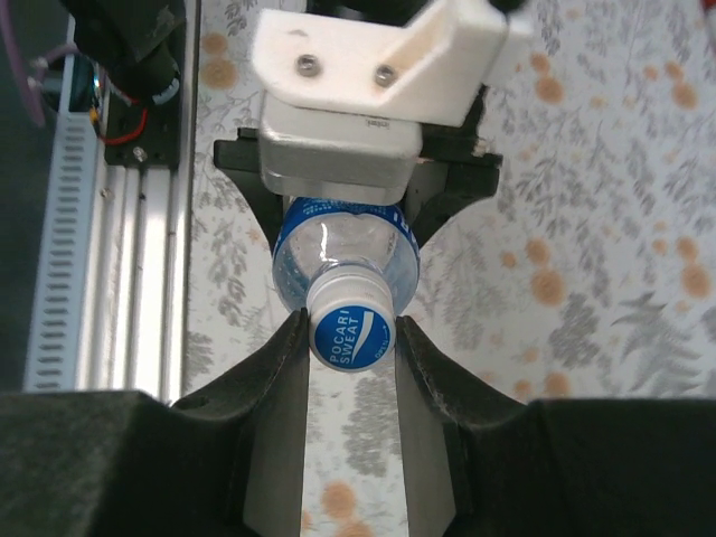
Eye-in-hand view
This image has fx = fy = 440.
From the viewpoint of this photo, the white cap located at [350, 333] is 5.5 inches away.
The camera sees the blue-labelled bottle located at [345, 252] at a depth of 6.7 inches.
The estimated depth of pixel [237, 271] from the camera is 17.2 inches.
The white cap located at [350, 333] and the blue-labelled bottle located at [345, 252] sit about 1.6 inches from each other.
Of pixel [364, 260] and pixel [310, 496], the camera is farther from pixel [364, 260].
